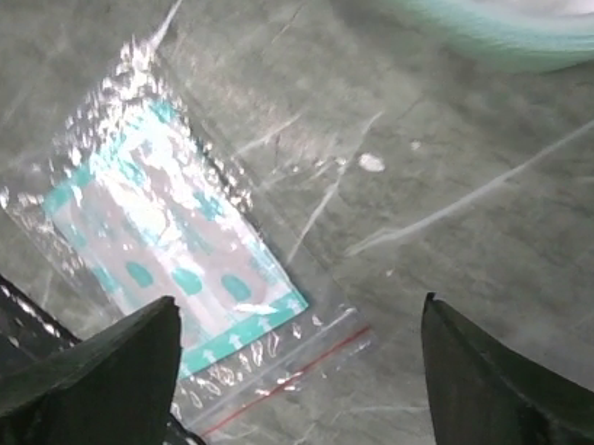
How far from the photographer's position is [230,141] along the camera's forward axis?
20.1 cm

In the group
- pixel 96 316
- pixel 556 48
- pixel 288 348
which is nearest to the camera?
pixel 556 48

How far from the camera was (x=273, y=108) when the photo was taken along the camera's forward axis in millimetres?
194

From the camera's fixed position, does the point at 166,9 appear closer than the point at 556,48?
No

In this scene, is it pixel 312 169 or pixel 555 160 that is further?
pixel 312 169

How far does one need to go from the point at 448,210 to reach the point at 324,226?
4.2 cm

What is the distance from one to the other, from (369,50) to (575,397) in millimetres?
129

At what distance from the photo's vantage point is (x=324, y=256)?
20.1 centimetres

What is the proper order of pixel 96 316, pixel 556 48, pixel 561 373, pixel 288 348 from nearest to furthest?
pixel 556 48, pixel 561 373, pixel 288 348, pixel 96 316

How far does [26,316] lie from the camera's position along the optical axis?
0.24 metres

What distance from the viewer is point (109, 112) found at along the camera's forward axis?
21.2cm

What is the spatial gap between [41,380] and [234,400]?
143 mm

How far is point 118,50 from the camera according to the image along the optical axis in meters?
0.20

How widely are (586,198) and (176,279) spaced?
14.5 centimetres

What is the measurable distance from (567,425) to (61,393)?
70 millimetres

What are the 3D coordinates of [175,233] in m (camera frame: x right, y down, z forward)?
(-0.045, 0.004, 0.213)

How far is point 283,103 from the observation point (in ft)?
0.63

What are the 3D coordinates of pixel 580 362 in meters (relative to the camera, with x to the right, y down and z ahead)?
(0.094, 0.046, 0.183)

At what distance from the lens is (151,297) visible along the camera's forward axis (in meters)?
0.22

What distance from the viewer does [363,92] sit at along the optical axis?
7.25 inches

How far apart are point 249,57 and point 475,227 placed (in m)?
0.09

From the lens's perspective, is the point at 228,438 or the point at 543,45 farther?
the point at 228,438

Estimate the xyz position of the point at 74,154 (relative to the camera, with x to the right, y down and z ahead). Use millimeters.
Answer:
(-84, -25, 220)
